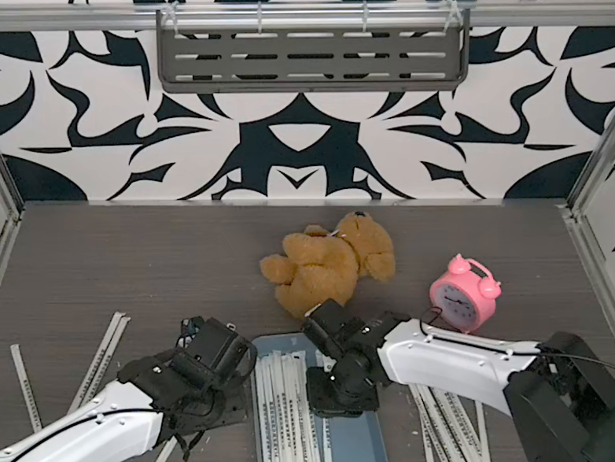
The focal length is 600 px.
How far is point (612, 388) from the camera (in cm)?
53.2
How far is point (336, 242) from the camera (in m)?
1.040
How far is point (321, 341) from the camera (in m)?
0.785
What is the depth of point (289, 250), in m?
0.994
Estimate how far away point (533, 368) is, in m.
0.543
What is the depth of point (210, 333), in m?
0.669
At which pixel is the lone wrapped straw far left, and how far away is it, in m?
(17, 356), 1.002 m
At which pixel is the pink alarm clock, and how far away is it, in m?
(466, 286), 0.981 m
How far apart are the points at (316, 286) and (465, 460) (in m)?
0.345
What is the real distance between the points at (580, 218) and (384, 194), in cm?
42.4
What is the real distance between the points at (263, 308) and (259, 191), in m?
0.302
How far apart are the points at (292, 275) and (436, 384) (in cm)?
45.2
